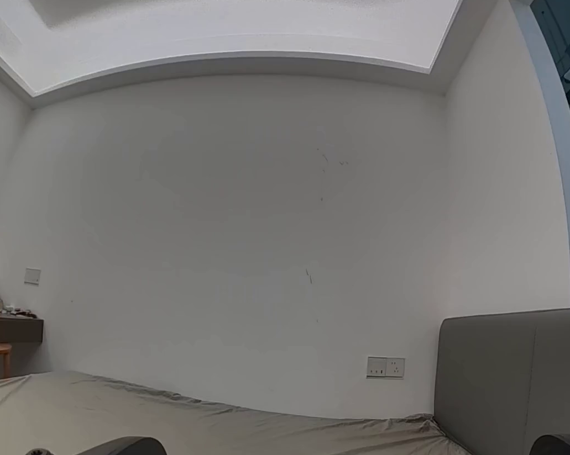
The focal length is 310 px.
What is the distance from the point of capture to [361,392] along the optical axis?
4.157 feet

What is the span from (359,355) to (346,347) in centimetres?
7.0

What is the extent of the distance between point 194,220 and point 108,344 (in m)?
0.82

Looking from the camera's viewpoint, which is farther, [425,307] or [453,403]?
[425,307]

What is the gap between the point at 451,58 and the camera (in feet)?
4.72

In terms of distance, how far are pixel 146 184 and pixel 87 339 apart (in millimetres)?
923

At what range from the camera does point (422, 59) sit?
1.64 metres

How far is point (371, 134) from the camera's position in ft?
5.47

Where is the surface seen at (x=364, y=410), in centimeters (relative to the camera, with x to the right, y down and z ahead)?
(34.1, 84.0, 123.9)

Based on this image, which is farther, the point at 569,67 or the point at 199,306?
the point at 569,67

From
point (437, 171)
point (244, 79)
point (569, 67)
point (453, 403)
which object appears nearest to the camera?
point (453, 403)

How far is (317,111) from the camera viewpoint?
1748 mm

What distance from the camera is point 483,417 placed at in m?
0.71

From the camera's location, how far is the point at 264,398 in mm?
1312

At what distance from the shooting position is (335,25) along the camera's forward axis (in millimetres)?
1624

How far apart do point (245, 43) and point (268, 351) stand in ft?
5.90

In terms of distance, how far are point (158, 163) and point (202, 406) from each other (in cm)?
131.7

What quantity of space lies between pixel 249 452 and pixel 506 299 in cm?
99.5

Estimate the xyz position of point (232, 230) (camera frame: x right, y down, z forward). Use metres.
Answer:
(-0.263, 0.011, 1.575)

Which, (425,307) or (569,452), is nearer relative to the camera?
(569,452)

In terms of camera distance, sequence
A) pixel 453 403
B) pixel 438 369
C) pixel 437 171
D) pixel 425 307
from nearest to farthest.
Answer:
pixel 453 403 → pixel 438 369 → pixel 425 307 → pixel 437 171

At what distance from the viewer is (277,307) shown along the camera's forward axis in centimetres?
143.5

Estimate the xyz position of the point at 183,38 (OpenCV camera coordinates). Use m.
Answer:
(-0.745, -1.311, 1.905)
